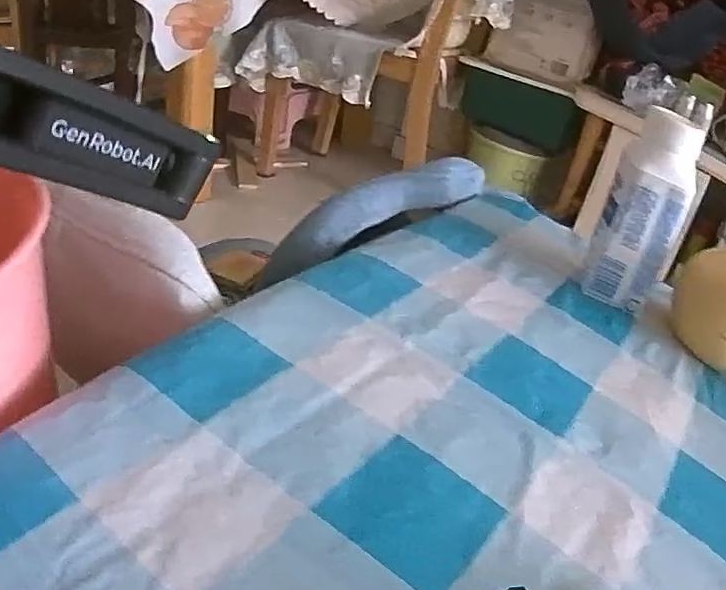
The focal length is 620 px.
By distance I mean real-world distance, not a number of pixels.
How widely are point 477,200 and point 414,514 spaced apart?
1.096 feet

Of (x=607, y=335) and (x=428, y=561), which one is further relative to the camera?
(x=607, y=335)

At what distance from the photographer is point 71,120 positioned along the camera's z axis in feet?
0.317

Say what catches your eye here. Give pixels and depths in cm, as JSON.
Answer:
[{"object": "table", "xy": [255, 527], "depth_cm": 19.3}]

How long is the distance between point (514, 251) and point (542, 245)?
0.121ft

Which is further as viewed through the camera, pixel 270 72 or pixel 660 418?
pixel 270 72

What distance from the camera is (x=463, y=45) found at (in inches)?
58.91

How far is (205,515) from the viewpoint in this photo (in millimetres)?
192

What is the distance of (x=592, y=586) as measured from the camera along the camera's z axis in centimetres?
20.1

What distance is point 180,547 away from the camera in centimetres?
17.9

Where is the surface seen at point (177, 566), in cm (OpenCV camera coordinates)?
(-5.7, 8.4, 17.3)

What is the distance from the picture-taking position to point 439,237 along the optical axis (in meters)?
0.417

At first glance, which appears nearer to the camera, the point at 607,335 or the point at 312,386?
the point at 312,386

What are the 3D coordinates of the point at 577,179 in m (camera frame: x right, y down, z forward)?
(0.506, -0.287, 1.381)

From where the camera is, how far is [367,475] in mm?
224

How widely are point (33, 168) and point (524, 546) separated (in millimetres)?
201

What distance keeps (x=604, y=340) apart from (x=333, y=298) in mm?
167

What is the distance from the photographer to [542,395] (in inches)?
11.49
